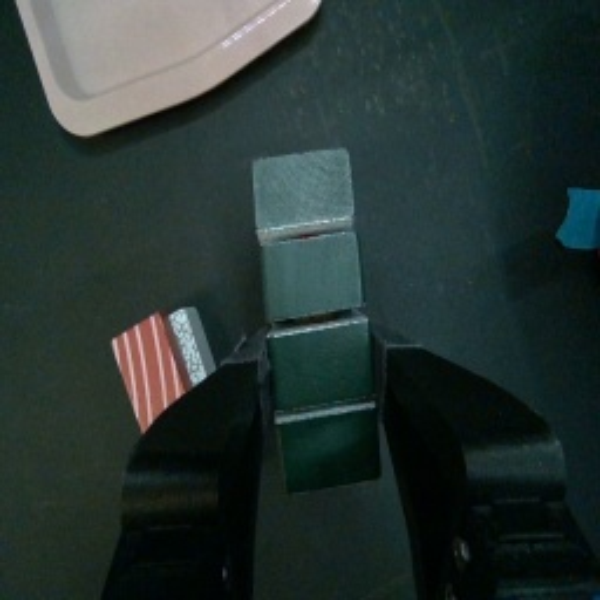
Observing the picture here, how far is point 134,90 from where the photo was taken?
19.2cm

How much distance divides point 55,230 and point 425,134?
8.14 inches

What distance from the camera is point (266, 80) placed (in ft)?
0.659

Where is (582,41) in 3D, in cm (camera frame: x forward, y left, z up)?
(20.2, -15.5, 10.7)

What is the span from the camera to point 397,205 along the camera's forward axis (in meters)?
0.199

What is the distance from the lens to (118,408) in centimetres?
19.6

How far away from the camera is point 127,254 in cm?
20.0

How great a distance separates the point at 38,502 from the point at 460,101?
0.921 ft

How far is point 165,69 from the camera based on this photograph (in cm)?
19.5

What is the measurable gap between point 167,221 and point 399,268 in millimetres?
127

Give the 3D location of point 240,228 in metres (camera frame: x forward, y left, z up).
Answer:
(0.200, 0.033, 0.028)

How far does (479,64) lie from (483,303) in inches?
3.92

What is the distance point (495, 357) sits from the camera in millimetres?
196

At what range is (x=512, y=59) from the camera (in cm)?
20.2

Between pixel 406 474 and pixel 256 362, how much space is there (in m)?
0.051

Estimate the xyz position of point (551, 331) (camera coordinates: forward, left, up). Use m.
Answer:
(0.197, -0.135, -0.014)

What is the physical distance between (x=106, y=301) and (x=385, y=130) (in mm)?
167

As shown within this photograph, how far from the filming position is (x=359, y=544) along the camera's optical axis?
0.629 feet
